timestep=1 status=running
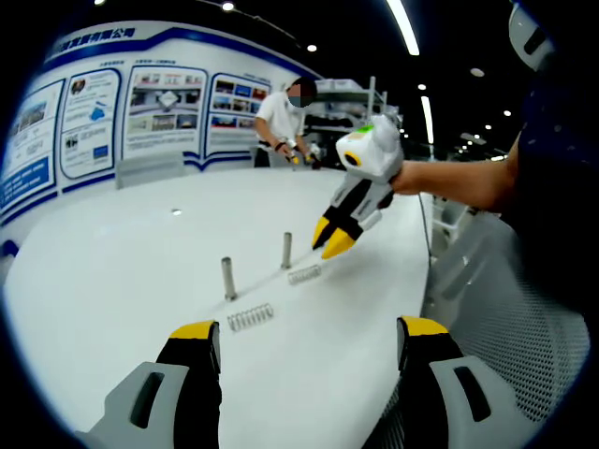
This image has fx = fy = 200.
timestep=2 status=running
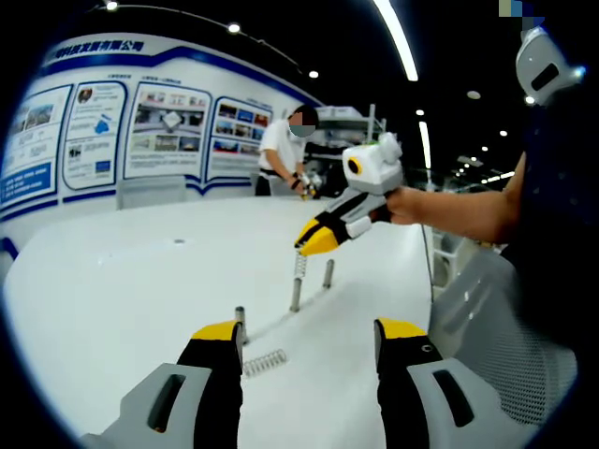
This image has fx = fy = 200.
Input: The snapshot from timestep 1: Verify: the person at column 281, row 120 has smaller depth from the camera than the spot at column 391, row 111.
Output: Yes.
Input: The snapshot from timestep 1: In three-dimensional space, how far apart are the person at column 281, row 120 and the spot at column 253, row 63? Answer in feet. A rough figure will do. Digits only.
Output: 5
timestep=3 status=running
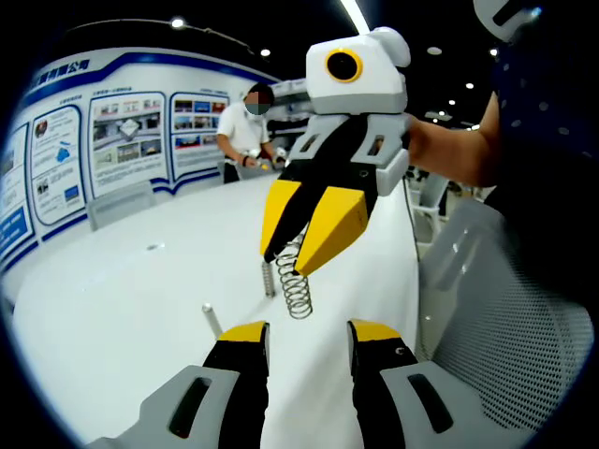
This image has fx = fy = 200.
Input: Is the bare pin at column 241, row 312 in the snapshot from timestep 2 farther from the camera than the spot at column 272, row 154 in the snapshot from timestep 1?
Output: No.
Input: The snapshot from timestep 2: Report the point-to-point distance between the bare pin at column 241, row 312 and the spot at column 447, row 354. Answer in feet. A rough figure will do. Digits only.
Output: 1
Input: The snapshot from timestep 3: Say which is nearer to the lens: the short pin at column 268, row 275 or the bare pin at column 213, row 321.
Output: bare pin
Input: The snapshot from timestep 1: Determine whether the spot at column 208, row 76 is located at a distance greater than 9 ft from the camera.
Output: No.
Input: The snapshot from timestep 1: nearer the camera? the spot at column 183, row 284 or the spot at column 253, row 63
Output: spot at column 183, row 284
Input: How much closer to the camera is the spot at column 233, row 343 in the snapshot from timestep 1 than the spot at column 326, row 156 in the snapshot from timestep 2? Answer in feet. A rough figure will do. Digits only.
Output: 8
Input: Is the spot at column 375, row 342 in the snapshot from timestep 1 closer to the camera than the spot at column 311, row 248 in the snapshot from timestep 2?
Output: Yes.
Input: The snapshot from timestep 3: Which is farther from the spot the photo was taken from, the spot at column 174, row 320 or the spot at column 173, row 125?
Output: spot at column 173, row 125
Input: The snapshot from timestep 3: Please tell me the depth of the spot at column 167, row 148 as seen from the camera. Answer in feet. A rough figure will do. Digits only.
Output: 6
